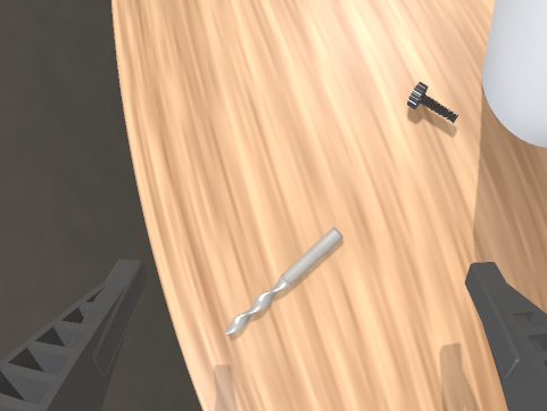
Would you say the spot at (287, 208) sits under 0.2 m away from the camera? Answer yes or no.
Yes

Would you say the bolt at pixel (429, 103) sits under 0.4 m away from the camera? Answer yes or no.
Yes

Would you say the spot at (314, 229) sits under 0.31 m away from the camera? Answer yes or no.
Yes

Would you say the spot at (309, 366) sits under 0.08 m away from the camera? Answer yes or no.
No

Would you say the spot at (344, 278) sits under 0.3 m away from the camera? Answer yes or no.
Yes

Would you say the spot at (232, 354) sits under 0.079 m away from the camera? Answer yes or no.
No

